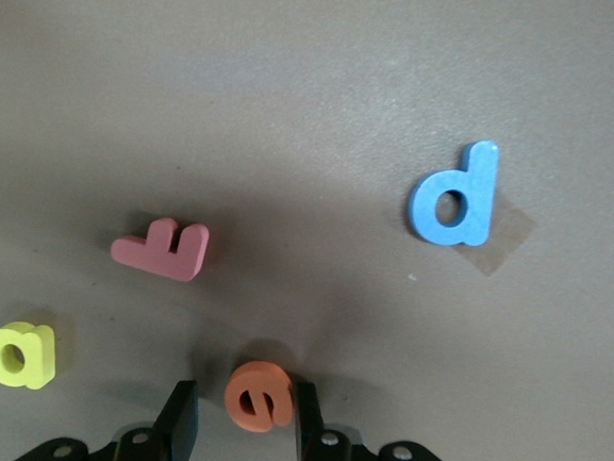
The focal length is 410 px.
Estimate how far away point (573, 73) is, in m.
0.128
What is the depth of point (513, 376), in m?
0.148
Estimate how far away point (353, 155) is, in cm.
13.8
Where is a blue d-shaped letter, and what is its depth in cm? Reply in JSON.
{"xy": [473, 181], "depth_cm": 13.0}
